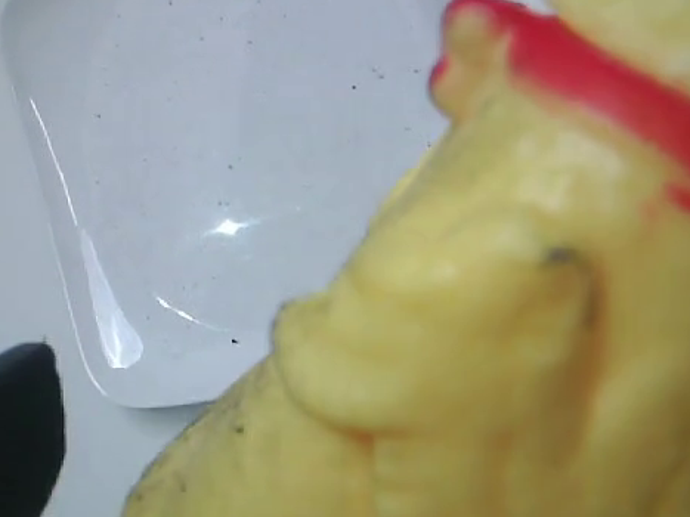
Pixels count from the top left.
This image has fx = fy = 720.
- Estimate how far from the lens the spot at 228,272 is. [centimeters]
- Roughly 34.2 centimeters from the viewpoint.
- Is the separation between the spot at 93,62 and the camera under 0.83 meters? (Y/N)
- Y
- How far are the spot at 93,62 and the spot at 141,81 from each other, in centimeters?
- I'd say 3.0 centimeters.
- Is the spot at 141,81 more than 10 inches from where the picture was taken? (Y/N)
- Y
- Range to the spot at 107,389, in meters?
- 0.380 meters, roughly.
